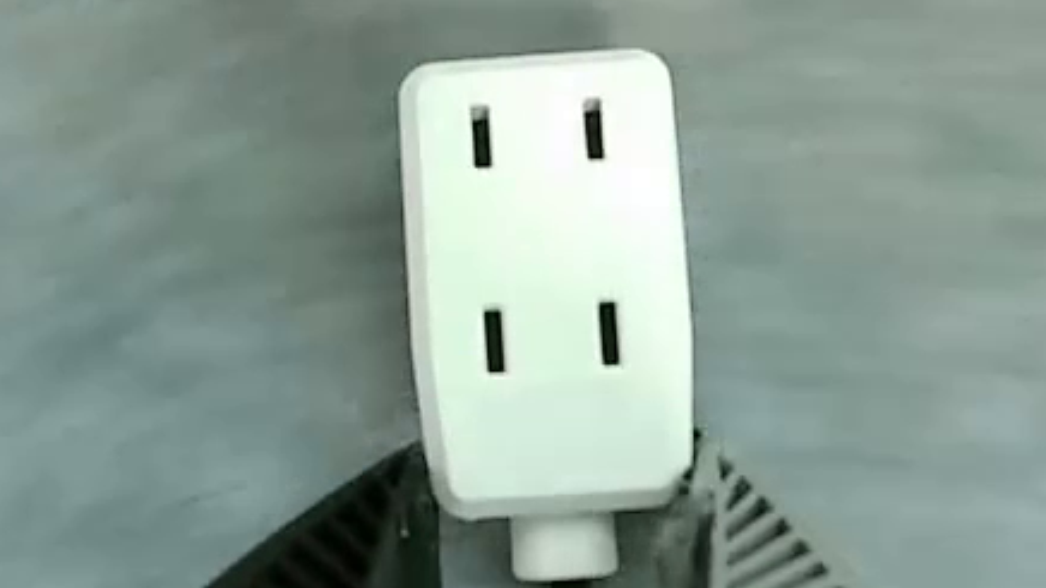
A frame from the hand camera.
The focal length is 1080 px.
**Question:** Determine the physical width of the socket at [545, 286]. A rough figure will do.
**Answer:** 3 centimeters

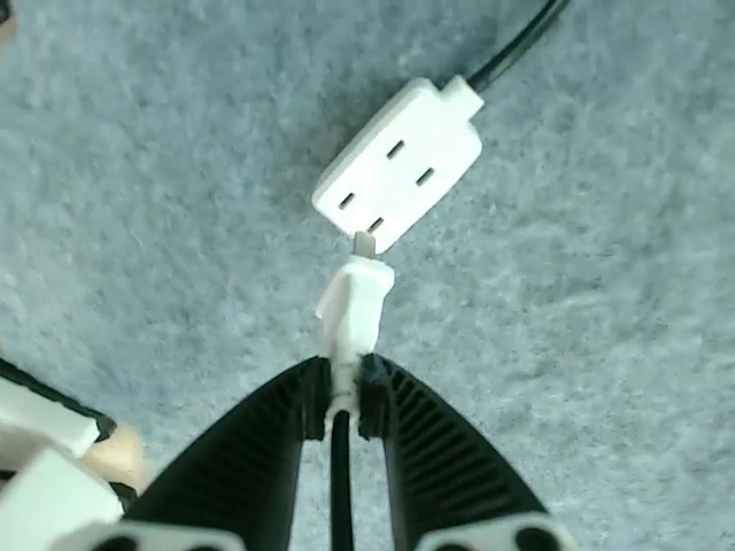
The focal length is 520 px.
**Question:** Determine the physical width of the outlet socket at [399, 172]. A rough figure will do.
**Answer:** 3 centimeters

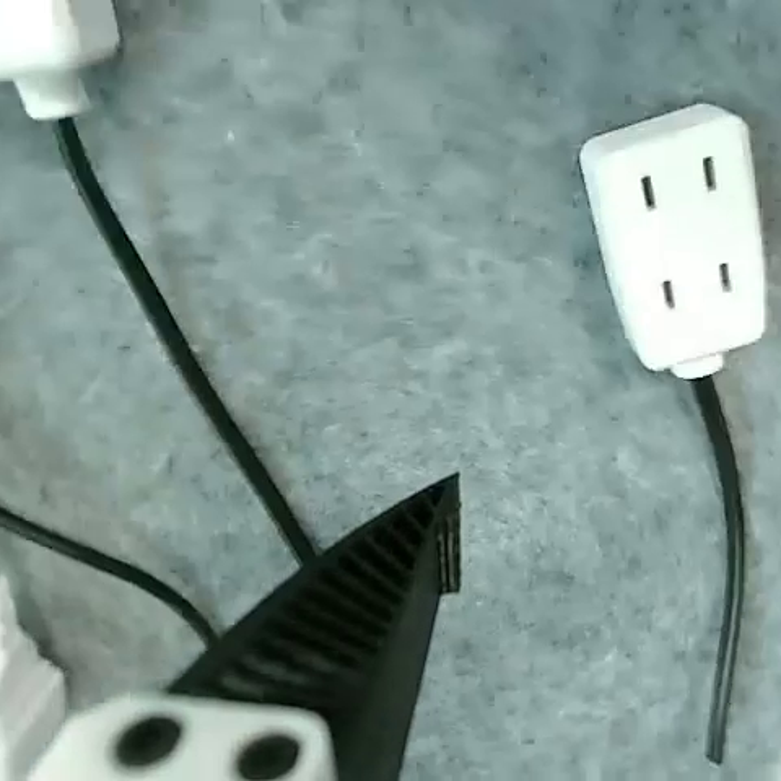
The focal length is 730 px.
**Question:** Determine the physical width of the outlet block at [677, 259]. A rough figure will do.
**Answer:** 3 centimeters

